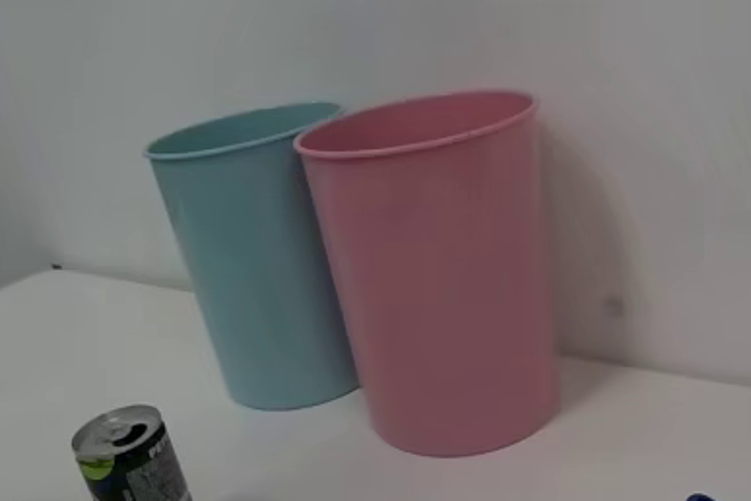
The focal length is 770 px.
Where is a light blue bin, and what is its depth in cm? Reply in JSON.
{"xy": [241, 212], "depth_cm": 55.6}
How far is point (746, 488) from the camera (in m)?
0.453
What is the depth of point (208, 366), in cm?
73.4
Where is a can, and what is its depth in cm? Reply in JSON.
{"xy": [132, 463], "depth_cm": 42.7}
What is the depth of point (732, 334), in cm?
54.3
